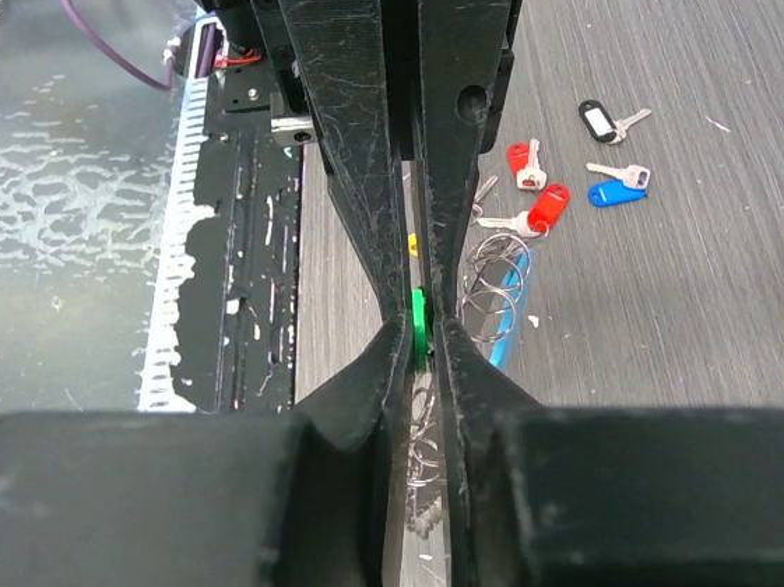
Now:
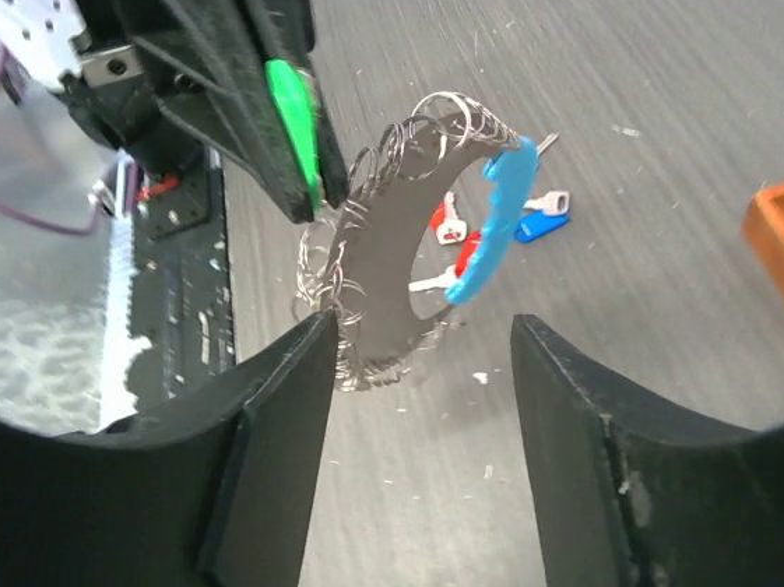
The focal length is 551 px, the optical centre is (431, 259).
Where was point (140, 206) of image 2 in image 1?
[218, 73]
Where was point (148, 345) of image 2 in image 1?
[212, 215]
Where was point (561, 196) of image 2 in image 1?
[642, 172]
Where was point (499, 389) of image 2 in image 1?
[548, 335]
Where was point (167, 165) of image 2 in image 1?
[253, 40]
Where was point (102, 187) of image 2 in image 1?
[178, 45]
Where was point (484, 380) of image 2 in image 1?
[536, 324]
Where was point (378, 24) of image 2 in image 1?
out of view
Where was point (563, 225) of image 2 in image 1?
[639, 200]
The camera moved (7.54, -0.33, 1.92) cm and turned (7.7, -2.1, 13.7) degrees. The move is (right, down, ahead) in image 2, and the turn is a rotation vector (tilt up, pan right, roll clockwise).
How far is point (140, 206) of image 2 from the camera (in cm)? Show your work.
In image 1: (218, 73)
Lens distortion: small
Without the rotation = (218, 73) rotated by (-7.7, 2.1, -13.7) degrees = (219, 204)
Parallax in x = 219 − 140 = 79 px
Pixels from centre = 219 − 431 = -212 px
Depth = (focal length × move right − pixels from centre × move ahead) ÷ parallax = (551 × 7.54 − (-212) × 1.92) ÷ 79 = (4154.54 − (-407.04)) ÷ 79 = 4561.58 ÷ 79 = 57.7 cm
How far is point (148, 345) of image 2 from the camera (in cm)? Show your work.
In image 1: (212, 215)
Lens distortion: small
Without the rotation = (212, 215) rotated by (-7.7, 2.1, -13.7) degrees = (239, 339)
Parallax in x = 239 − 148 = 91 px
Pixels from centre = 239 − 431 = -192 px
Depth = (focal length × move right − pixels from centre × move ahead) ÷ parallax = (551 × 7.54 − (-192) × 1.92) ÷ 91 = (4154.54 − (-368.64)) ÷ 91 = 4523.18 ÷ 91 = 49.7 cm
